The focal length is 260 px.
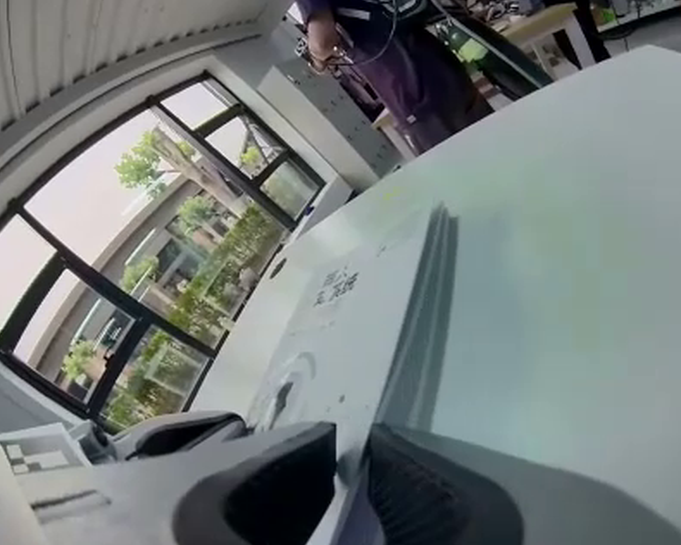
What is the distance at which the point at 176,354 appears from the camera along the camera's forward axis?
6.261 ft

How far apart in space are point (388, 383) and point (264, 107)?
3618 millimetres

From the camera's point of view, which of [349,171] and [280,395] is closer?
[280,395]

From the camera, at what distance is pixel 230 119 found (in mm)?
2805

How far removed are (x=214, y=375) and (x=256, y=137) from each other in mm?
3333

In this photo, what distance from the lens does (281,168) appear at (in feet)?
10.616

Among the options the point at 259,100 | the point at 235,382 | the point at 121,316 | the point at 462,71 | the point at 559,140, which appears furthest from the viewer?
the point at 259,100

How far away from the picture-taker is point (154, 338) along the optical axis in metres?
1.819

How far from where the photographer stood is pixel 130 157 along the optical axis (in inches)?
80.54

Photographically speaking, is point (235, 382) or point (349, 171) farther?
point (349, 171)

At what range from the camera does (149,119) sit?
2.214m

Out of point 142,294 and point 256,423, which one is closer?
point 256,423

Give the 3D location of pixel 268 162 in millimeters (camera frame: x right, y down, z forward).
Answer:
(-898, -1359, 3078)

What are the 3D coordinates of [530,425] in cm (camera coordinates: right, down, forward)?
(7.6, 6.1, 7.9)

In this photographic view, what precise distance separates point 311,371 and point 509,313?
0.420ft

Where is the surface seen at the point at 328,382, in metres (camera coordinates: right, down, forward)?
(-0.008, 0.066, 0.148)

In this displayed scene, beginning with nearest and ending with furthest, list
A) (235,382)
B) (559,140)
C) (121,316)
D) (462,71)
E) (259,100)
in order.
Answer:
(559,140)
(235,382)
(462,71)
(121,316)
(259,100)

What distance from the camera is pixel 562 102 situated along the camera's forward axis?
191 mm

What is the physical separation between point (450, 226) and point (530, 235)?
0.240ft

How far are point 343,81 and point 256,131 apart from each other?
5.459 feet

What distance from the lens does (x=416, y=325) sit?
14.9 cm

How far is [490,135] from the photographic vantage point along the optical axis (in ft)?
0.838

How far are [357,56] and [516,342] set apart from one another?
37.30 inches
